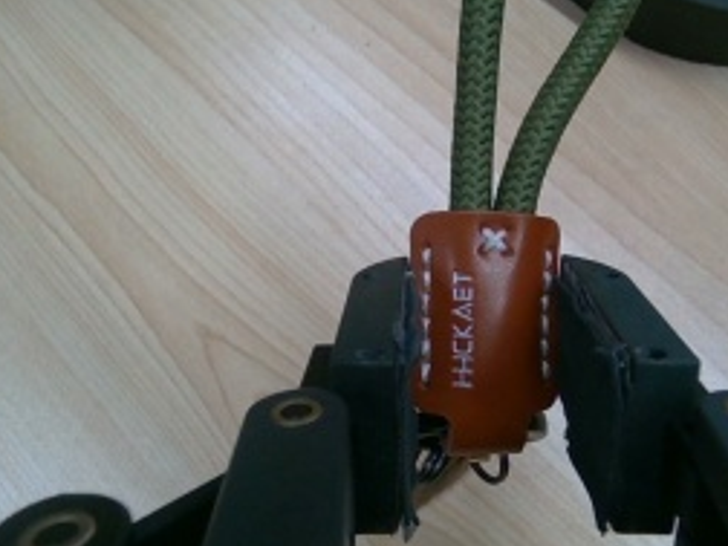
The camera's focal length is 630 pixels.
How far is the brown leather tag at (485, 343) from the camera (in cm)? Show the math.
True size: about 3.6 cm
Opposite edges: (485, 212), (485, 452)
Size in pixels = 452 - 212 = 240 px
Distance from the camera = focal length * true size / size in pixels = 630 * 3.6 / 240 = 9.4 cm
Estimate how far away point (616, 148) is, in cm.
22.3
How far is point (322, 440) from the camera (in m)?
0.066
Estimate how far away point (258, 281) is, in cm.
21.4
